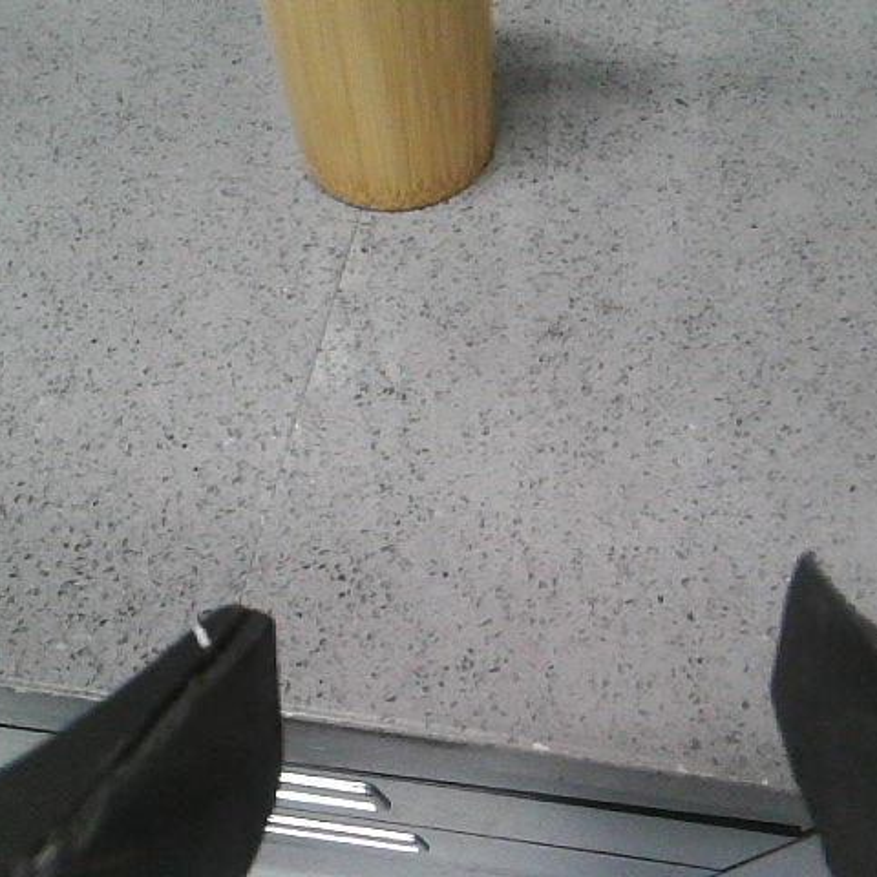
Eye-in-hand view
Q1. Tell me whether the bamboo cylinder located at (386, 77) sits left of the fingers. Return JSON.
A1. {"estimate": true}

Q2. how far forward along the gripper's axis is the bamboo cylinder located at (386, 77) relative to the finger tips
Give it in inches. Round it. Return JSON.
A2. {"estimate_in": 9}

